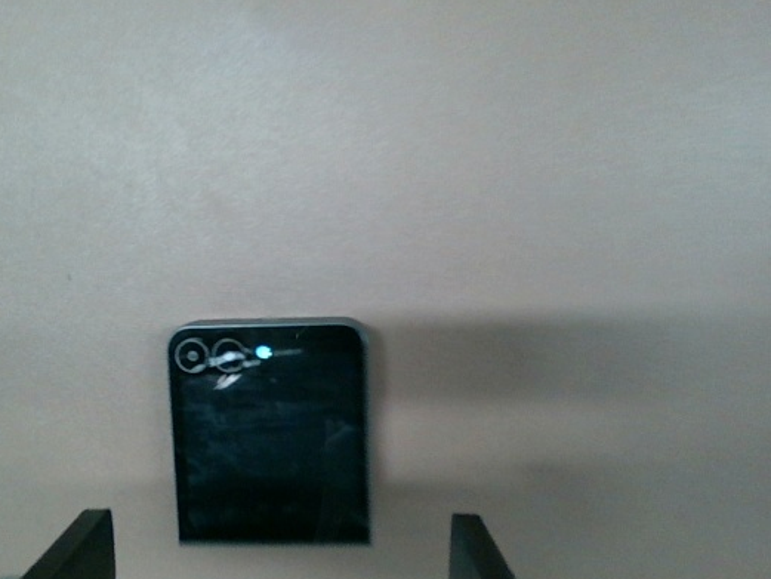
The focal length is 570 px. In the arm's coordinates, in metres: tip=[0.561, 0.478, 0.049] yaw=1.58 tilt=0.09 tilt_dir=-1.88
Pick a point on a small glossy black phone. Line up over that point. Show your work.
Small glossy black phone: pixel (267, 391)
Spot straight below the gripper: (302, 478)
Error right in the image ~ -0.012 m
Error up in the image ~ 0.032 m
Image right, in the arm's axes = (cos(yaw), sin(yaw)) = (cos(1.58), sin(1.58)) = (-0.009, 1.000)
Image up, in the arm's axes = (-sin(yaw), cos(yaw)) = (-1.000, -0.009)
Move = error right * image right + error up * image up = -0.012 * (-0.009, 1.000) + 0.032 * (-1.000, -0.009) = (-0.032, -0.012) m
New position = tip + move = (0.561, 0.478) + (-0.032, -0.012) = (0.529, 0.466) m
Length of the move = sqrt((-0.032)**2 + (-0.012)**2) = 0.034 m
Lined up before moving (within 0.02 m)? 0.034 >= 0.02, so no
